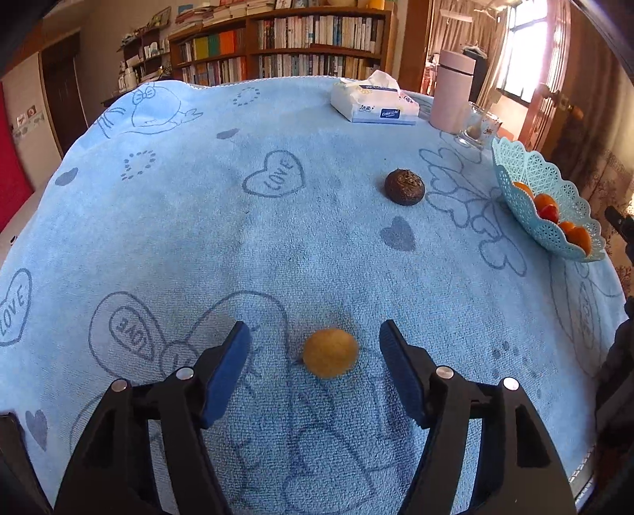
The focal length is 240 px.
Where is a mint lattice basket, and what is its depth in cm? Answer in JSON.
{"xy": [514, 163], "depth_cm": 24.9}
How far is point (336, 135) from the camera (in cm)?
27.9
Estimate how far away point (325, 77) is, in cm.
40.6
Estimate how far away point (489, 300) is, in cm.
14.9
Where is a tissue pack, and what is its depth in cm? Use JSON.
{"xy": [377, 99], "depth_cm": 29.8}
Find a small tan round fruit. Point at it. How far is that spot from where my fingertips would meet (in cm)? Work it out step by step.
Where the fingertips would meet: pixel (314, 325), depth ≈ 13.1 cm
Small tan round fruit: pixel (331, 351), depth ≈ 10.9 cm
Forward = object depth - fingertip depth = 10.9 - 13.1 = -2.2 cm
Right of the fingertips ≈ 0.8 cm
Down from the fingertips ≈ 0.7 cm
Total distance = √(forward² + right² + down²) = √((-2.2)² + 0.8² + 0.7²) = 2.4 cm
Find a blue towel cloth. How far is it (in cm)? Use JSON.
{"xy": [199, 210], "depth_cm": 18.9}
